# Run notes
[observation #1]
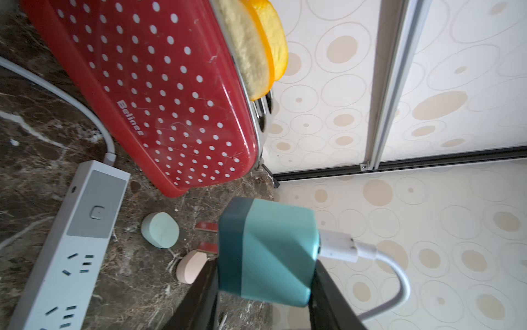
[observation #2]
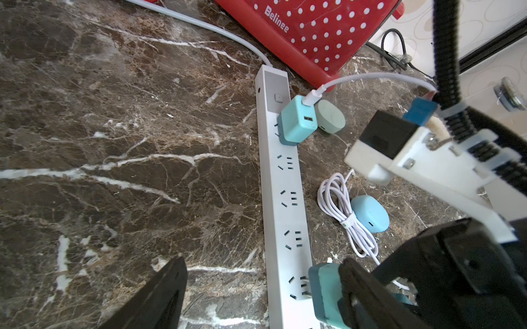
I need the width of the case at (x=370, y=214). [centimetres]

4.3cm.

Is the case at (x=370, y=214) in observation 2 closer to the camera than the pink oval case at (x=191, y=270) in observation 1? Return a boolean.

True

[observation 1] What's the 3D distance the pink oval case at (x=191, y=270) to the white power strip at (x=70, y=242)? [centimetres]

18.8cm.

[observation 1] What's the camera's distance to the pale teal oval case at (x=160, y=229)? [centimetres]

27.9cm.

